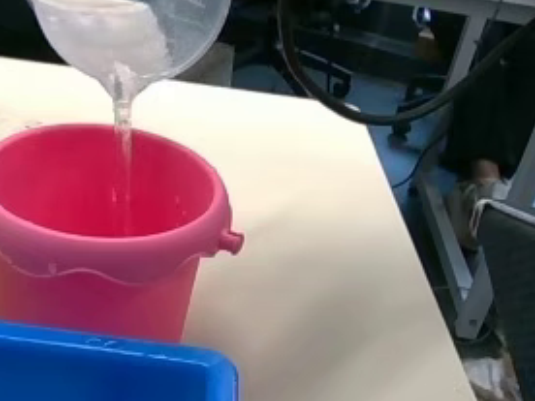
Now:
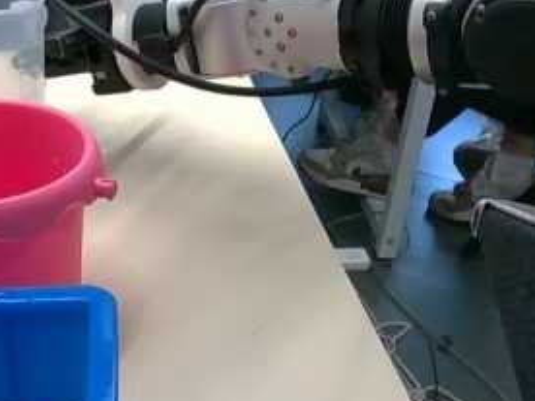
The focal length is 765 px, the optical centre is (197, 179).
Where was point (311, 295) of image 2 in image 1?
[423, 386]
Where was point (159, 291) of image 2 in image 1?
[261, 354]
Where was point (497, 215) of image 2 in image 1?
on the gripper
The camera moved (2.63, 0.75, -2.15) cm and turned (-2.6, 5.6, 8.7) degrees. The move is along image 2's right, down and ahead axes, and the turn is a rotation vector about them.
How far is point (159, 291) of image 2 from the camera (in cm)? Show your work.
Match in image 1: (261, 354)
Lens distortion: small
Without the rotation = (261, 354) rotated by (2.6, -5.6, -8.7) degrees = (209, 311)
Disparity in x = 209 - 159 = 50 px
Pixels from centre = 209 - 197 = 12 px
Depth = (focal length * move right - pixels from centre * move ahead) / disparity = (765 * 2.63 - 12 * (-2.15)) / 50 = (2011.95 - (-25.8)) / 50 = 2037.75 / 50 = 40.8 cm
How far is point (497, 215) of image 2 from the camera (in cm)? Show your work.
Match in image 1: it moves with the camera, so can't triangulate
Depth ~ 9.9 cm
